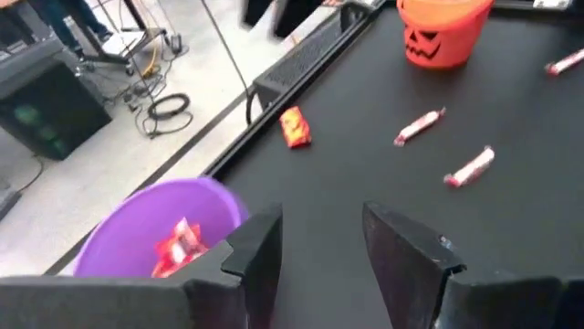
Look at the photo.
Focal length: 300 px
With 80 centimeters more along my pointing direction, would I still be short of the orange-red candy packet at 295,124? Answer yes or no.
No.
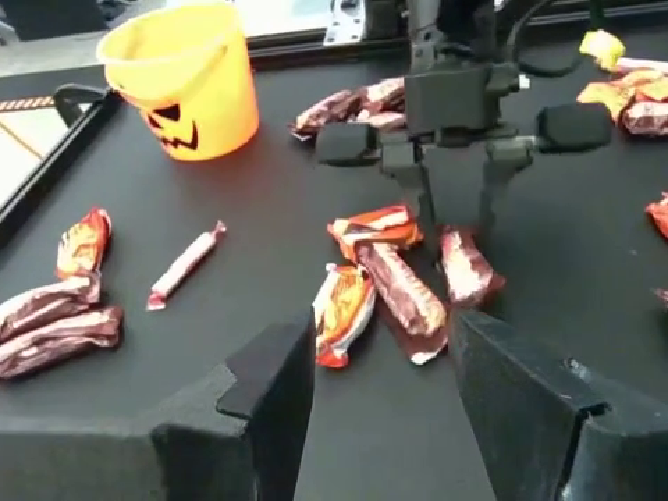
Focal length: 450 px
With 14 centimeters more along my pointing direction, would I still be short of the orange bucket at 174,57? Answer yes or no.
Yes.
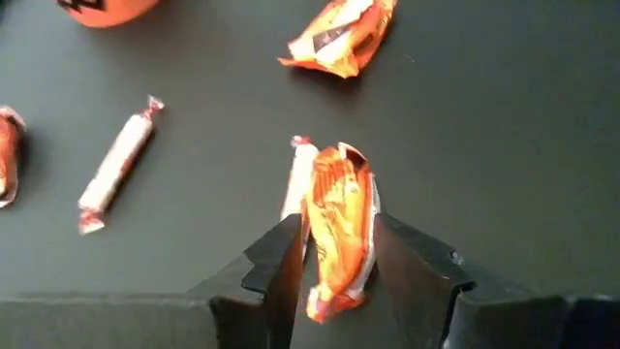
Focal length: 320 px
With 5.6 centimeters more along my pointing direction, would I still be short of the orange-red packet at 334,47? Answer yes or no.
Yes.
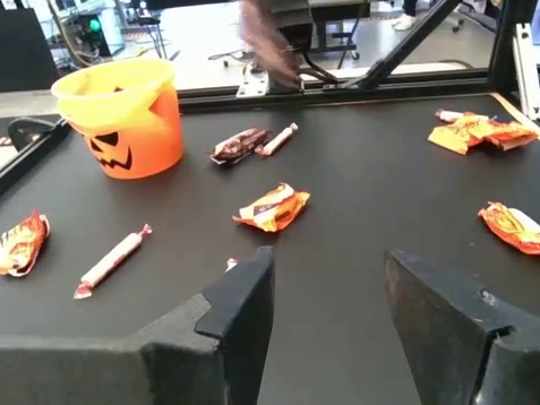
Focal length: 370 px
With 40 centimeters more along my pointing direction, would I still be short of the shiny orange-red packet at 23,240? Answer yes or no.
No.
